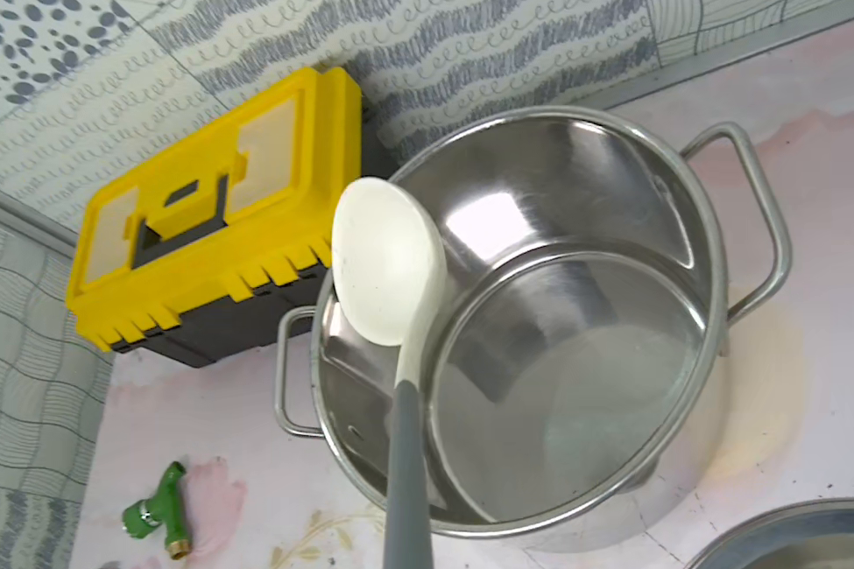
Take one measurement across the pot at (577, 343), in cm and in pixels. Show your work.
Actual span ≈ 27.8 cm
Edges: (580, 108), (627, 535)
Span in pixels = √((627 − 580)² + (535 − 108)²) = 430 px
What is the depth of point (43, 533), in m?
0.80
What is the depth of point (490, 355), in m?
0.54
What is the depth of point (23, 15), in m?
0.55
